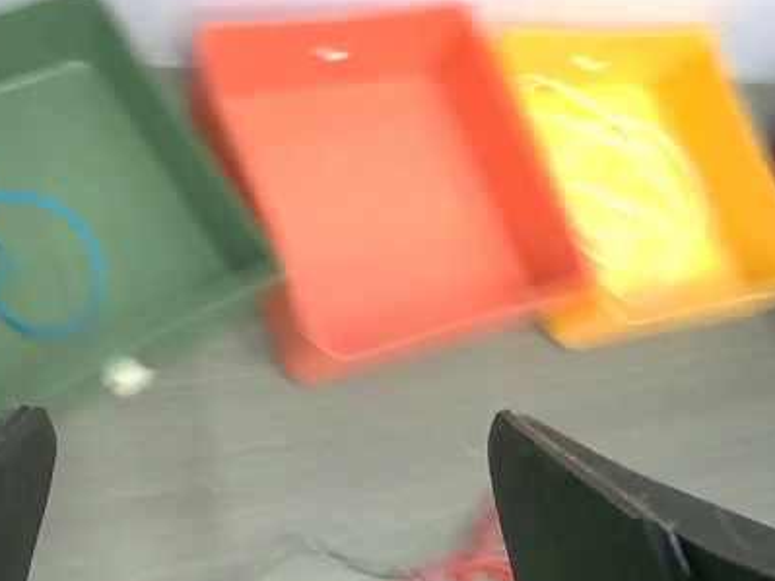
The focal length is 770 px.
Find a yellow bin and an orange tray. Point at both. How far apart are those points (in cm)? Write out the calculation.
Yellow bin: at (694, 234), depth ≈ 54.8 cm
Orange tray: at (373, 136), depth ≈ 50.1 cm
Offset in the image plane ≈ 24.4 cm
Depth offset = 54.8 − 50.1 = 4.7 cm
Total distance = √(offset in the image plane² + depth offset²) = √(24.4² + 4.7²) = 24.8 cm
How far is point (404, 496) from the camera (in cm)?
42.5
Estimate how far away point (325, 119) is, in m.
0.49
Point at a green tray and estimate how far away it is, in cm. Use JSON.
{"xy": [67, 123], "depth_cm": 44.2}
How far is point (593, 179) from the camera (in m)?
0.54
